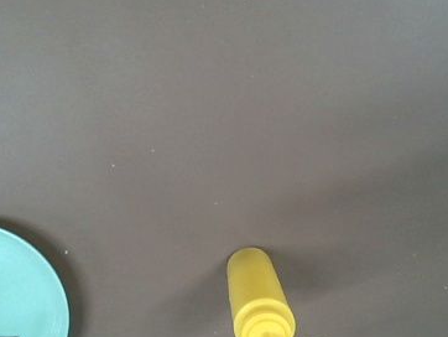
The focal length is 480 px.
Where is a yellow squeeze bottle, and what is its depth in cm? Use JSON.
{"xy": [264, 323], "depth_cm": 35.7}
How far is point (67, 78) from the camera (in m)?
0.472
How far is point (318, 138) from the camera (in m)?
0.479
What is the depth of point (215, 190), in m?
0.490
